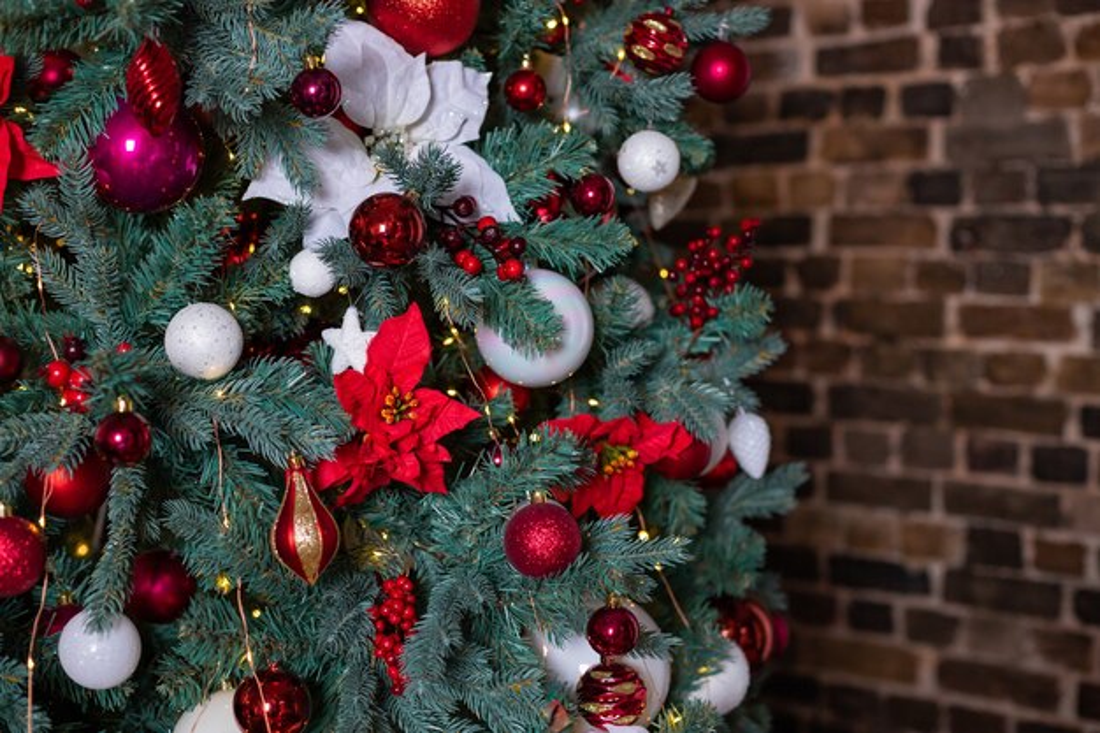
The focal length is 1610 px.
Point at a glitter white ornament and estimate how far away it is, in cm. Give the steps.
Pixel: (554, 357)
Edges: (506, 380), (584, 294)
Size in the image = √((584 - 506)² + (380 - 294)²) = 116 px
Real size ≈ 12.8 cm
Distance = focal length · real size / size in the image = 1610 · 12.8 / 116 = 177.7 cm
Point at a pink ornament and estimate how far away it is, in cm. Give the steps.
Pixel: (146, 162)
Edges: (92, 167), (202, 157)
Size in the image = √((202 - 92)² + (167 - 157)²) = 110 px
Real size ≈ 11.3 cm
Distance = focal length · real size / size in the image = 1610 · 11.3 / 110 = 165.4 cm
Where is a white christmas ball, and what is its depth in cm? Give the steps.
Pixel: (586, 658)
Edges: (535, 647), (670, 677)
Size in the image = √((670 - 535)² + (677 - 647)²) = 138 px
Real size ≈ 15.6 cm
Distance = focal length · real size / size in the image = 1610 · 15.6 / 138 = 182.0 cm
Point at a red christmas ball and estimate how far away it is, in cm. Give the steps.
Pixel: (71, 487)
Edges: (27, 496), (109, 478)
Size in the image = √((109 - 27)² + (496 - 478)²) = 84 px
Real size ≈ 8.7 cm
Distance = focal length · real size / size in the image = 1610 · 8.7 / 84 = 166.7 cm
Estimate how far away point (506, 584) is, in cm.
176.4
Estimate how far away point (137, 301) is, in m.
1.69
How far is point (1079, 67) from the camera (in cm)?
261.2
